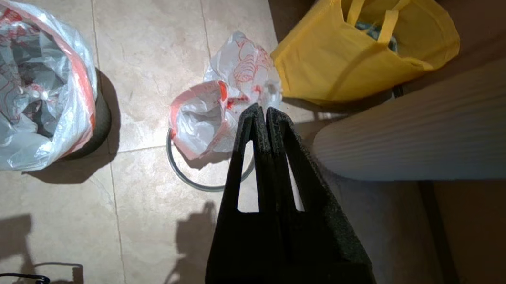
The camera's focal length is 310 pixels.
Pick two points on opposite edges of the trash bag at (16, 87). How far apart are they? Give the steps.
Real size: about 29.3 cm
Edge pixels: (16, 2), (16, 169)
Size in pixels = 169 - 2 = 167 px
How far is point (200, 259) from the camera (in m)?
0.795
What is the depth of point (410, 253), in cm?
91.2
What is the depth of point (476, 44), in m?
0.706
